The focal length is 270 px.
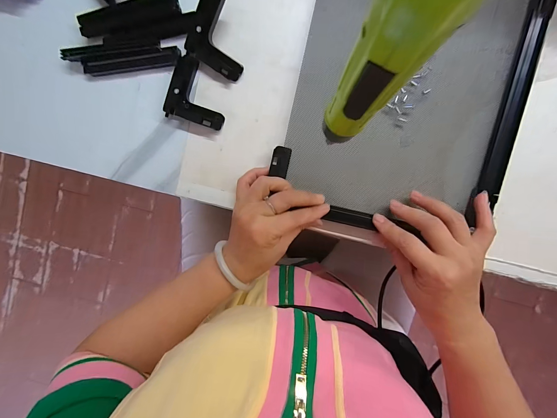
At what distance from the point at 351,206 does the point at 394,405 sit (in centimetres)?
19.8

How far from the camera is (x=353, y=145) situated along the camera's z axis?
1.069 ft

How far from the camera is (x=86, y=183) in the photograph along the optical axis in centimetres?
114.2

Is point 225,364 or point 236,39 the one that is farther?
point 236,39

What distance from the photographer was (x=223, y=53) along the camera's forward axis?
316 mm

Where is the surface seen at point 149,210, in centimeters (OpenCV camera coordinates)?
(-55.8, 0.5, 114.2)

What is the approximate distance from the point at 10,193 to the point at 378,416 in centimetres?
158.5

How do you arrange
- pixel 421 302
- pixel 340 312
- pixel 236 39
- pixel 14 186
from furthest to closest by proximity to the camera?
pixel 14 186, pixel 340 312, pixel 236 39, pixel 421 302

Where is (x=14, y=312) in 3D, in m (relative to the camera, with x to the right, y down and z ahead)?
(-1.294, 0.505, 1.285)

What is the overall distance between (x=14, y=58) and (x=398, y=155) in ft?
1.711

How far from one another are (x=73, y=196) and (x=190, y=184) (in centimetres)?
110.8

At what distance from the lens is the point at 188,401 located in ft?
0.633

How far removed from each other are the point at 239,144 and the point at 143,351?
271 mm

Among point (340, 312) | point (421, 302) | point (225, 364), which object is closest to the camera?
point (225, 364)

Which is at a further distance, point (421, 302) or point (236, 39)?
point (236, 39)

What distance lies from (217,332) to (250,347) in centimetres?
3.4

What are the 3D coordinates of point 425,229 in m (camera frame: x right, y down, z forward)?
(0.148, 0.020, 0.276)

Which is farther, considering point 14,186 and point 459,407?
point 14,186

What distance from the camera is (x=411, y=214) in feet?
0.937

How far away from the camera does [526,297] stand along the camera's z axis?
107.5 cm

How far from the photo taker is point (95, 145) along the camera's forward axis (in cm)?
34.7

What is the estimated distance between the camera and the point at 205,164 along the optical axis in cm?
33.8

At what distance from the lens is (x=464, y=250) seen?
26.6 centimetres
